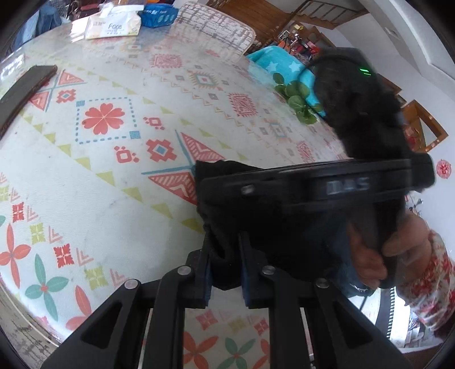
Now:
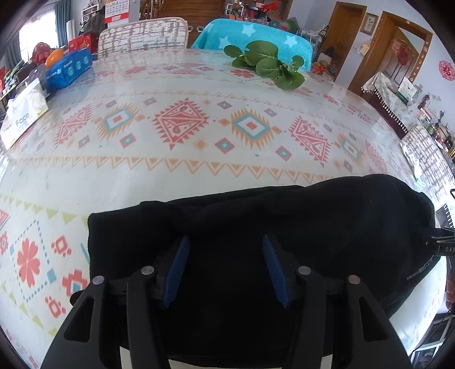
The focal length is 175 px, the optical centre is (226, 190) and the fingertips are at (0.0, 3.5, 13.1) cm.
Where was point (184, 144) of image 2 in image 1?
[244, 118]
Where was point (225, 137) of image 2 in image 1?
[264, 128]
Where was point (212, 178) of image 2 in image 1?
[256, 141]
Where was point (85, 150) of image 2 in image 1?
[181, 83]
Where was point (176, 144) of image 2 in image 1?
[240, 115]
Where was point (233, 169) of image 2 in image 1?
[266, 143]
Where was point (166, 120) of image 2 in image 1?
[235, 100]
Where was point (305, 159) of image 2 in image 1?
[300, 161]
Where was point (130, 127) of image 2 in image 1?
[214, 90]
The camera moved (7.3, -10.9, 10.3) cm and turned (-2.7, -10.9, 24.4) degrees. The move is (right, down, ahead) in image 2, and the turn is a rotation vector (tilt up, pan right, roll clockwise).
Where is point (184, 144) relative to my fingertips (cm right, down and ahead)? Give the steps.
Same point in image 1: (244, 118)
Lens distortion: small
Without the rotation = (244, 118) rotated by (2.7, 10.9, -24.4) degrees = (243, 99)
Parallax in x = 243 - 184 = 59 px
Pixels from centre = 243 - 226 = 17 px
Depth = (focal length * move right - pixels from centre * move ahead) / parallax = (175 * 7.3 - 17 * 10.3) / 59 = (1277.5 - 175.1) / 59 = 1102.4 / 59 = 18.7 cm
Right of the camera: about -4.6 cm
Down from the camera: about -5.2 cm
From the fingertips = (right, down, depth) - fingertips = (-4.6, -5.2, 18.7) - (0.0, 3.5, 13.1) = (-4.6, -8.7, 5.6) cm
Would the fingertips close on that exact spot? no
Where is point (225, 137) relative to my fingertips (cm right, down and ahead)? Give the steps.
Same point in image 1: (264, 128)
Lens distortion: small
Without the rotation = (264, 128) rotated by (2.7, 10.9, -24.4) degrees = (267, 97)
Parallax in x = 267 - 225 = 42 px
Pixels from centre = 267 - 226 = 41 px
Depth = (focal length * move right - pixels from centre * move ahead) / parallax = (175 * 7.3 - 41 * 10.3) / 42 = (1277.5 - 422.3) / 42 = 855.2 / 42 = 20.4 cm
Right of the camera: about -0.1 cm
Down from the camera: about -6.4 cm
From the fingertips = (right, down, depth) - fingertips = (-0.1, -6.4, 20.4) - (0.0, 3.5, 13.1) = (-0.1, -9.9, 7.3) cm
Would the fingertips close on that exact spot? no
